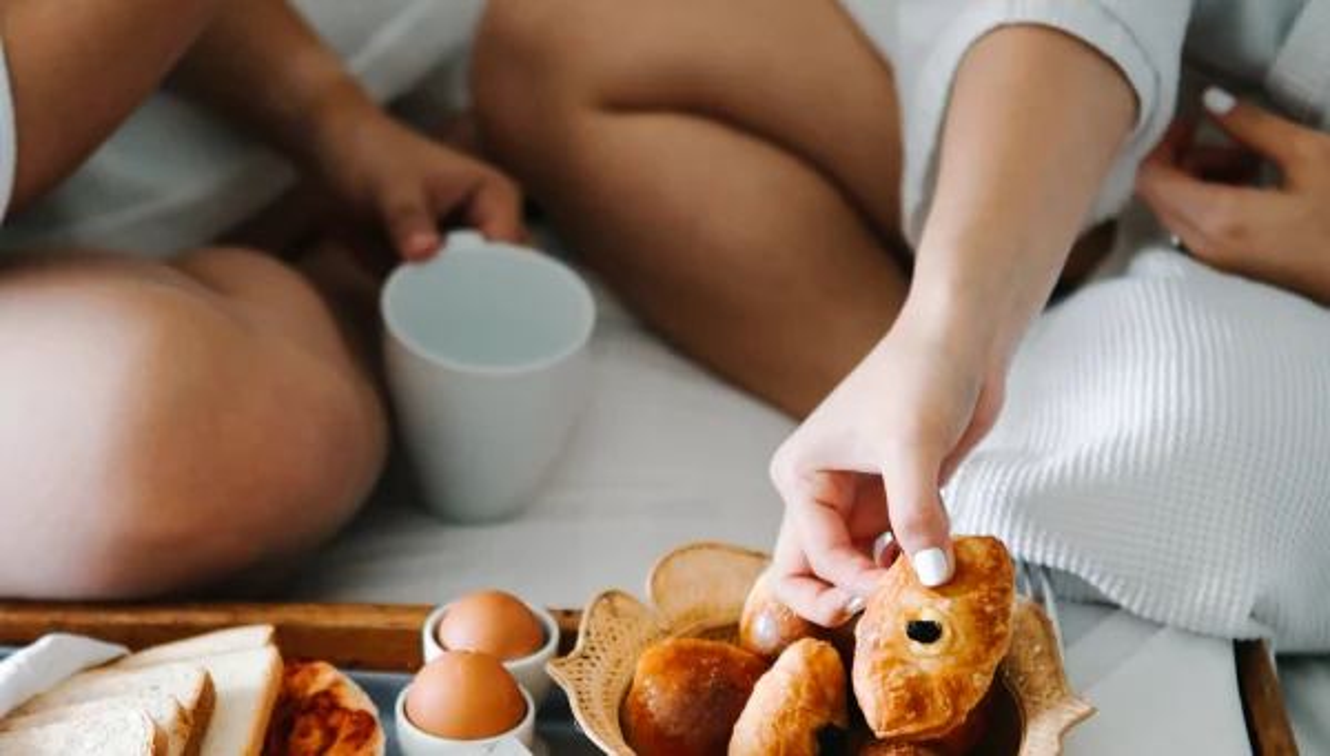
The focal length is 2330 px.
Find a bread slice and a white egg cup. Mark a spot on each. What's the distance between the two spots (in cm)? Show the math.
Bread slice: at (200, 646), depth ≈ 94.4 cm
White egg cup: at (517, 666), depth ≈ 92.1 cm
Difference in the image plane ≈ 13.0 cm
Depth difference = 94.4 − 92.1 = 2.3 cm
Total distance = √(difference in the image plane² + depth difference²) = √(13.0² + 2.3²) = 13.2 cm
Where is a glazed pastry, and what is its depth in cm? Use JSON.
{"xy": [934, 644], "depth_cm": 81.9}
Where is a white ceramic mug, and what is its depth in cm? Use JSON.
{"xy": [486, 371], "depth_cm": 106.4}
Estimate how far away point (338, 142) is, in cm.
121.3
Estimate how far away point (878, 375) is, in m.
0.87
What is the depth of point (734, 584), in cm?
96.1
